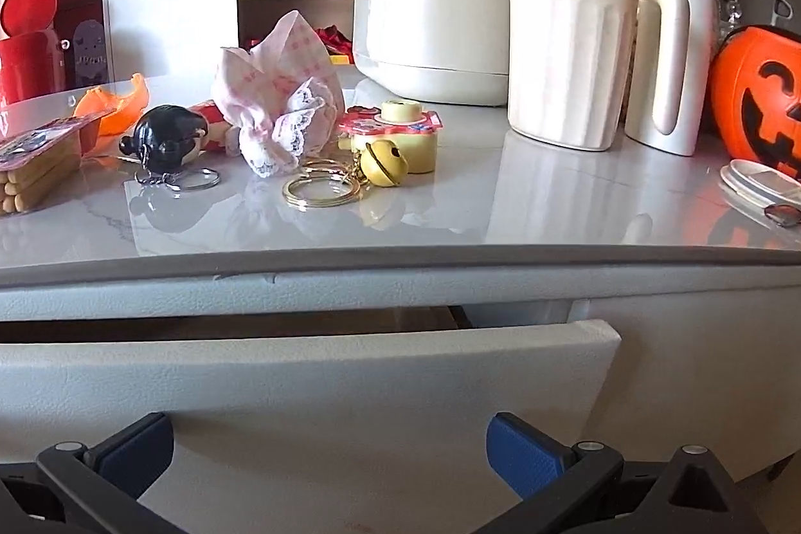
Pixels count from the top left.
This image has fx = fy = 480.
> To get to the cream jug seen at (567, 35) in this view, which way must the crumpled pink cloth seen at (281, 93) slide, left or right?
right
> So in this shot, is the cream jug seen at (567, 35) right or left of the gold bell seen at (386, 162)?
right
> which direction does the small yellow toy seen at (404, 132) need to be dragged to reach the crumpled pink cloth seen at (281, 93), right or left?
left
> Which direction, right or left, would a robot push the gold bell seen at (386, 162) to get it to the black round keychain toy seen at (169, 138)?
left
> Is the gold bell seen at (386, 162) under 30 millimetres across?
Yes.
